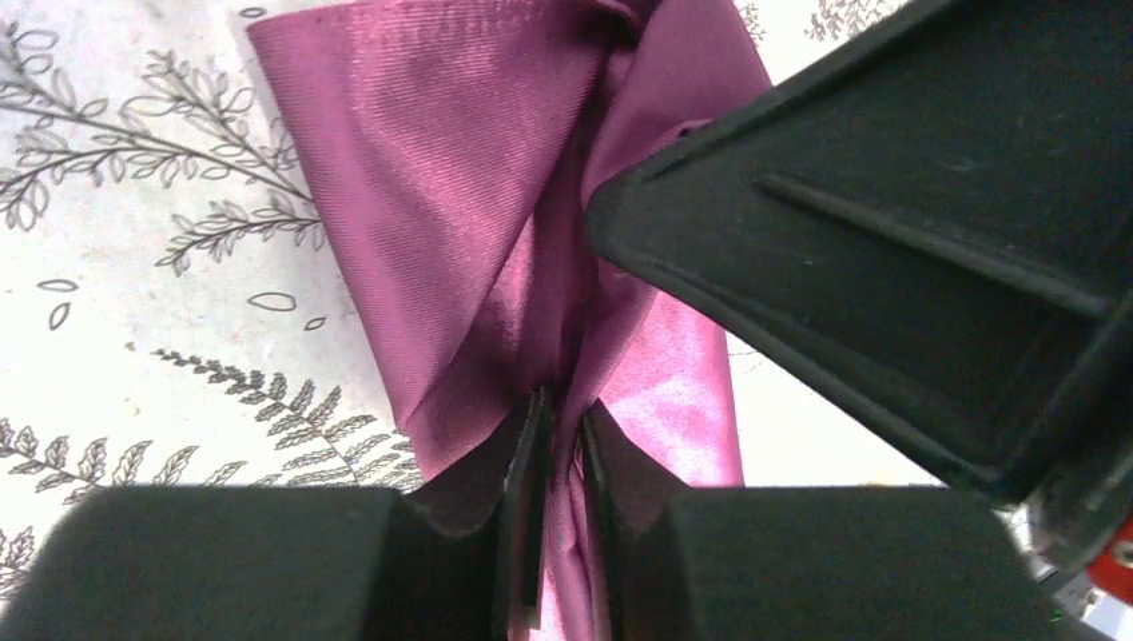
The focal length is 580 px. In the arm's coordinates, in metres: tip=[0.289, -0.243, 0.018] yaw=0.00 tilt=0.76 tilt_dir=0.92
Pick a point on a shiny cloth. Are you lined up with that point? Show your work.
Shiny cloth: pixel (469, 107)
Going straight down, the gripper lands at: (545, 388)
Gap right in the picture ≈ -0.022 m
Gap up in the picture ≈ 0.070 m
Picture right, in the arm's axes = (cos(yaw), sin(yaw)) = (cos(0.00), sin(0.00)) = (1.000, 0.000)
Picture up, in the arm's axes = (-sin(yaw), cos(yaw)) = (0.000, 1.000)
Move = gap right × picture right + gap up × picture up = -0.022 × (1.000, 0.000) + 0.070 × (0.000, 1.000) = (-0.022, 0.070) m
New position = tip + move = (0.289, -0.243) + (-0.022, 0.070) = (0.267, -0.173) m
Distance to move = √((-0.022)² + 0.070²) = 0.073 m
Lined up (within 0.02 m)? 0.073 ≥ 0.02, so no
